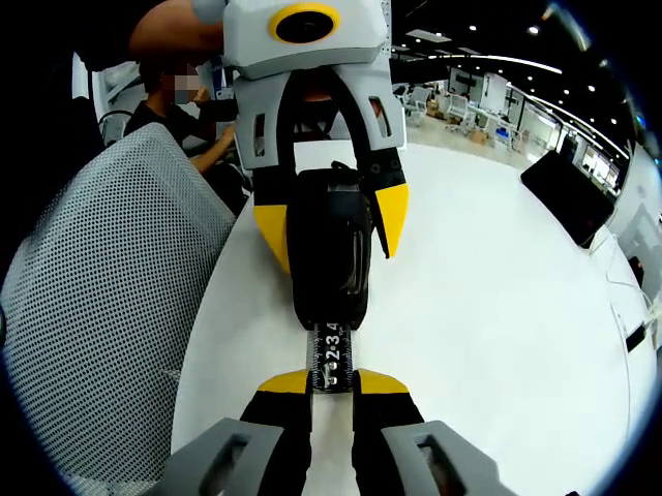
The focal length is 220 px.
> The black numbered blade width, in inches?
0.9
